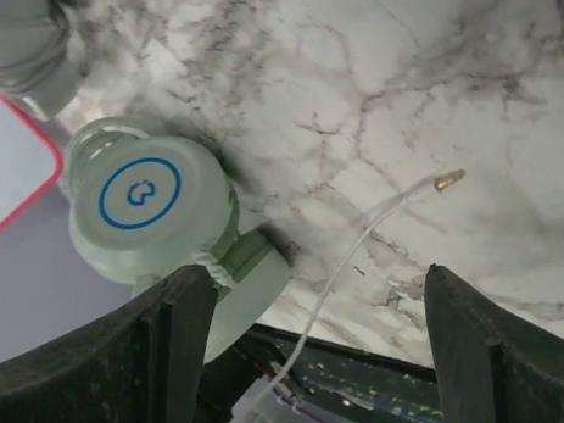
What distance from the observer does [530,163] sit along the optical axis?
0.185 meters

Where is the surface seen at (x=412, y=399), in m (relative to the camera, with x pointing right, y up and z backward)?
(0.108, -0.155, -0.427)

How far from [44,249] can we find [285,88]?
2.290 ft

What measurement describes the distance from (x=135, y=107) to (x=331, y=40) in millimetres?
222

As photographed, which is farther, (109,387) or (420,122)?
(420,122)

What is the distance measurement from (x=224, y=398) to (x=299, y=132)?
0.452 metres

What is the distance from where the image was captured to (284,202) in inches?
13.38

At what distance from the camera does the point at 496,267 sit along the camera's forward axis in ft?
0.782

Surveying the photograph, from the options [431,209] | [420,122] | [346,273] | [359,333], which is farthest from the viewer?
[359,333]

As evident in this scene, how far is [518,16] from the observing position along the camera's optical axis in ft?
0.498

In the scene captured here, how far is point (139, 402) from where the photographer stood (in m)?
0.098

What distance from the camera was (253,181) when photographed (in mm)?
349

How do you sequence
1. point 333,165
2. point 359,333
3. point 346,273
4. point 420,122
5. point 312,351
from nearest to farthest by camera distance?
point 420,122
point 333,165
point 346,273
point 359,333
point 312,351

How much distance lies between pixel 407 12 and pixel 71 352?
0.490 ft

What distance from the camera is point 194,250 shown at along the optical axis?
0.314m

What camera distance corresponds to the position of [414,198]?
0.807ft

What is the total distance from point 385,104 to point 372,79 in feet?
0.039

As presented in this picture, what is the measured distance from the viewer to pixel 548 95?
0.532 feet

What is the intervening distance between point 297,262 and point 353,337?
81mm

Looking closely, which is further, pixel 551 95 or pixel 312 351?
pixel 312 351

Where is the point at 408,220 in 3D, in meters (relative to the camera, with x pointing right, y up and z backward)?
(0.064, -0.004, -0.260)

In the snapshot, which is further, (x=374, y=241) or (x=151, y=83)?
(x=151, y=83)

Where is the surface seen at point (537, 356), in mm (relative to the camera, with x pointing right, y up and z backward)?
(40, -23, -79)
